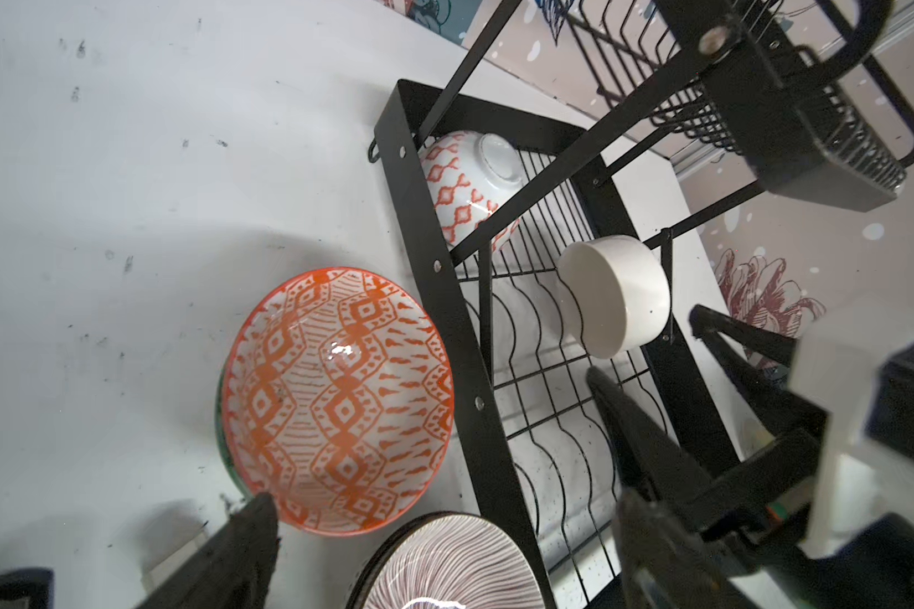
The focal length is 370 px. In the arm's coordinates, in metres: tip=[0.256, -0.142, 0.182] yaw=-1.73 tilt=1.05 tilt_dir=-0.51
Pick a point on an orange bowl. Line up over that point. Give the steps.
Orange bowl: pixel (336, 398)
Going straight down, the gripper lands at: (329, 509)
Error right in the image ≈ 0.008 m
Error up in the image ≈ 0.054 m
Image right, in the arm's axes = (cos(yaw), sin(yaw)) = (cos(-1.73), sin(-1.73)) = (-0.159, -0.987)
Image up, in the arm's axes = (-sin(yaw), cos(yaw)) = (0.987, -0.159)
Move = error right × image right + error up × image up = 0.008 × (-0.159, -0.987) + 0.054 × (0.987, -0.159) = (0.052, -0.016) m
New position = tip + move = (0.256, -0.142) + (0.052, -0.016) = (0.308, -0.158) m
Distance to move = √(0.052² + (-0.016)²) = 0.054 m
Lined up already (within 0.02 m)? 0.054 ≥ 0.02, so no
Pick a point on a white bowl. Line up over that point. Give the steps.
White bowl: pixel (613, 295)
Going straight down, the gripper lands at: (329, 509)
Error right in the image ≈ 0.225 m
Error up in the image ≈ 0.153 m
Image right, in the arm's axes = (cos(yaw), sin(yaw)) = (cos(-1.73), sin(-1.73)) = (-0.159, -0.987)
Image up, in the arm's axes = (-sin(yaw), cos(yaw)) = (0.987, -0.159)
Move = error right × image right + error up × image up = 0.225 × (-0.159, -0.987) + 0.153 × (0.987, -0.159) = (0.115, -0.246) m
New position = tip + move = (0.256, -0.142) + (0.115, -0.246) = (0.371, -0.388) m
Distance to move = √(0.115² + (-0.246)²) = 0.272 m
Lined up already (within 0.02 m)? 0.272 ≥ 0.02, so no
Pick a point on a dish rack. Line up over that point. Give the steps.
Dish rack: pixel (457, 333)
Going straight down, the gripper lands at: (329, 509)
Error right in the image ≈ 0.083 m
Error up in the image ≈ 0.102 m
Image right, in the arm's axes = (cos(yaw), sin(yaw)) = (cos(-1.73), sin(-1.73)) = (-0.159, -0.987)
Image up, in the arm's axes = (-sin(yaw), cos(yaw)) = (0.987, -0.159)
Move = error right × image right + error up × image up = 0.083 × (-0.159, -0.987) + 0.102 × (0.987, -0.159) = (0.087, -0.098) m
New position = tip + move = (0.256, -0.142) + (0.087, -0.098) = (0.343, -0.240) m
Distance to move = √(0.087² + (-0.098)²) = 0.131 m
Lined up already (within 0.02 m)? 0.131 ≥ 0.02, so no
